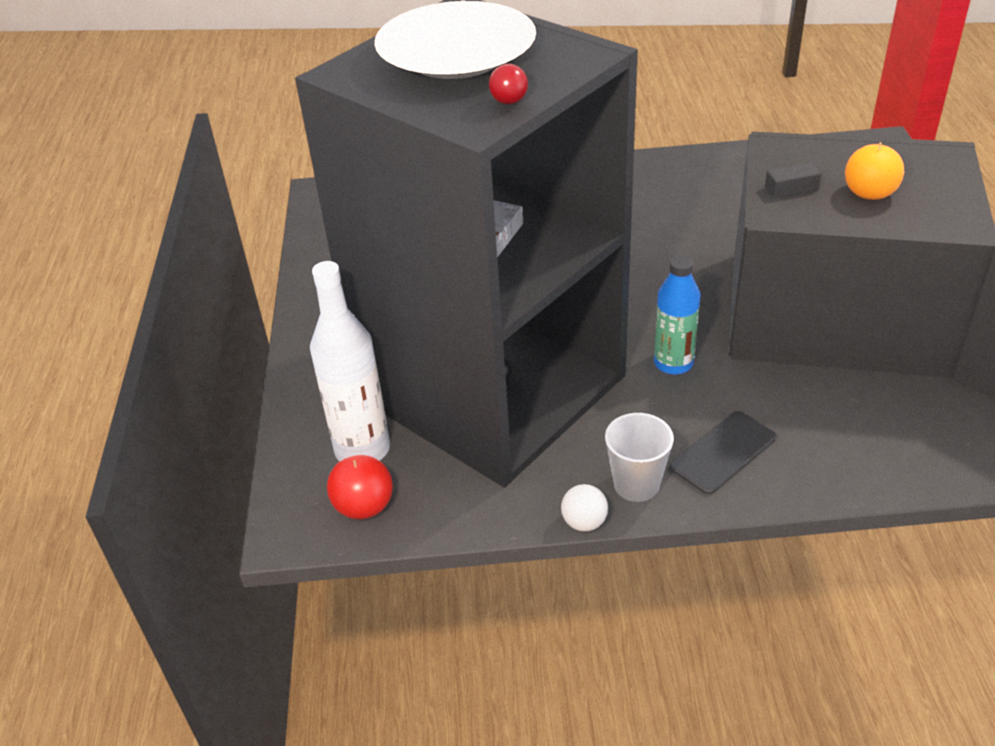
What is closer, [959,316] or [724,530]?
[724,530]

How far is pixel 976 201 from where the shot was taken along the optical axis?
1.390m

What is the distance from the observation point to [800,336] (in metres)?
1.473

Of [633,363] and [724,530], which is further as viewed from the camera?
[633,363]

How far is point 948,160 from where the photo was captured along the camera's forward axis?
146.5 centimetres

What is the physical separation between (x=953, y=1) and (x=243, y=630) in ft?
6.292

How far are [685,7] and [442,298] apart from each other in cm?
331.5

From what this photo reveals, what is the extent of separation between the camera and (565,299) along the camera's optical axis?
1.479m

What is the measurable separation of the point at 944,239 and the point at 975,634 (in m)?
1.121

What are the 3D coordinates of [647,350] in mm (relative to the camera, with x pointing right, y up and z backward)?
(219, 33, -1548)

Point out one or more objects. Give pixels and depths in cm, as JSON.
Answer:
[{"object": "bottle", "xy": [347, 373], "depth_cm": 129.5}, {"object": "phone", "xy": [722, 452], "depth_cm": 138.2}]

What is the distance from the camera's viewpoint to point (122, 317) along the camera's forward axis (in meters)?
3.020

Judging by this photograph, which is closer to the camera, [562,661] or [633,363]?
[633,363]

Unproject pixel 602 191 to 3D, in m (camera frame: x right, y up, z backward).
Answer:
(0.130, 0.225, -1.312)

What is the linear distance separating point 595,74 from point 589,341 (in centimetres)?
45.5

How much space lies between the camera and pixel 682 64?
3952 millimetres

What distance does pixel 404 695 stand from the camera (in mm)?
2093

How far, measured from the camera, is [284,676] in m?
2.079
